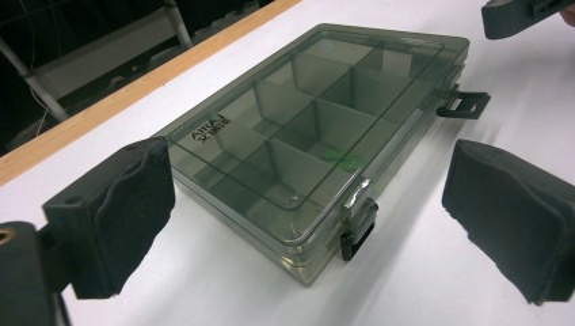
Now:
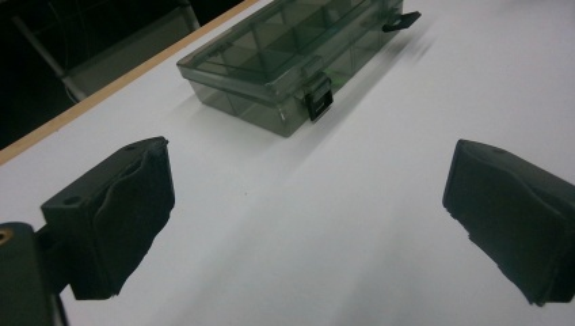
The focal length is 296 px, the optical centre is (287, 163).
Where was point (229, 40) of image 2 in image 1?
[224, 105]
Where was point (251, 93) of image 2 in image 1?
[260, 234]
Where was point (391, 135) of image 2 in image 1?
[472, 310]
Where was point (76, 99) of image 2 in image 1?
[43, 104]
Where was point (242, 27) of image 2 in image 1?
[241, 87]
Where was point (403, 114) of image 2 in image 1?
[484, 267]
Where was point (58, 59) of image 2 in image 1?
[23, 56]
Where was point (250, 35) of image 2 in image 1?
[251, 96]
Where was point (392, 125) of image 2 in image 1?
[471, 288]
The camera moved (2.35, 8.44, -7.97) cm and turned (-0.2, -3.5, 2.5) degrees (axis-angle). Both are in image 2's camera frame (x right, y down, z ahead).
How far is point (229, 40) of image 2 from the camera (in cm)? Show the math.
Same point in image 1: (224, 105)
Lens distortion: small
Corrected for the turn = (224, 105) rotated by (0.2, 3.5, -2.5) degrees = (240, 107)
Disparity in y = 107 - 40 = 67 px
Pixels from centre = 107 - 163 = -56 px
Depth = (focal length * move down - pixels from centre * move ahead) / disparity = (296 * 8.44 - (-56) * (-7.97)) / 67 = (2498.24 - 446.32) / 67 = 2051.92 / 67 = 30.6 cm
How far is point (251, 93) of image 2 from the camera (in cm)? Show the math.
Same point in image 1: (260, 234)
Lens distortion: small
Corrected for the turn = (260, 234) rotated by (0.2, 3.5, -2.5) degrees = (281, 233)
Disparity in y = 233 - 93 = 140 px
Pixels from centre = 233 - 163 = 70 px
Depth = (focal length * move down - pixels from centre * move ahead) / disparity = (296 * 8.44 - 70 * (-7.97)) / 140 = (2498.24 - (-557.9)) / 140 = 3056.14 / 140 = 21.8 cm
